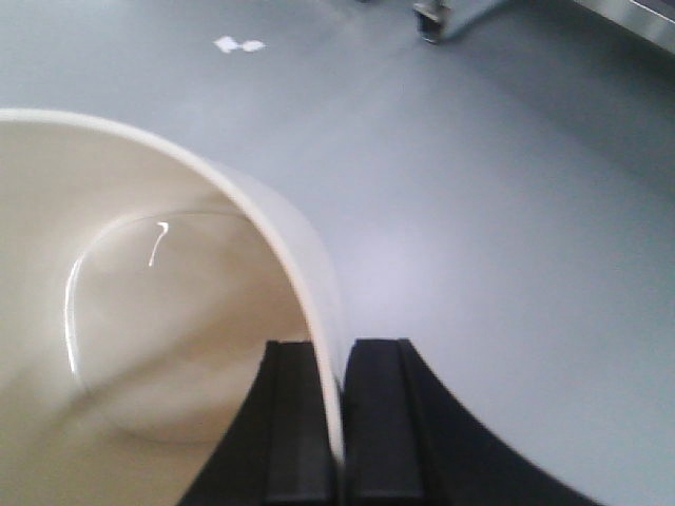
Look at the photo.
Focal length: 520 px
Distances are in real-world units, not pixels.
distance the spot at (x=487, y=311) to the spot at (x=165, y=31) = 55.6 inches
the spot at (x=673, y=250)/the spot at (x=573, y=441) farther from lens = the spot at (x=673, y=250)
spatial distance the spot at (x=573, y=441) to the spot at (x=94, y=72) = 66.5 inches
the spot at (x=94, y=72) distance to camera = 67.2 inches
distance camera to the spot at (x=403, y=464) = 3.2 inches
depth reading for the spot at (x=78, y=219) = 6.7 inches
